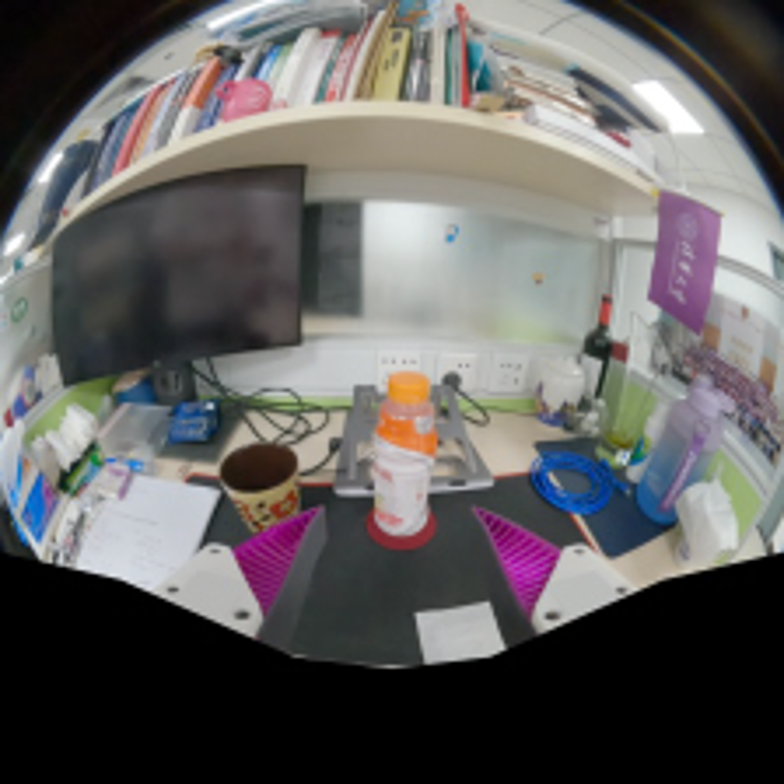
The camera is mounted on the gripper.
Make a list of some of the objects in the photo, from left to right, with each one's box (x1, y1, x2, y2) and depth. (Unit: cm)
brown paper cup: [220, 444, 301, 532]; 34.5 cm
gray laptop stand: [332, 385, 494, 497]; 44.8 cm
red round coaster: [368, 511, 438, 550]; 34.6 cm
white paper note: [416, 602, 504, 665]; 21.9 cm
blue coiled cable: [532, 452, 626, 514]; 42.4 cm
dark wine bottle: [581, 294, 612, 399]; 52.7 cm

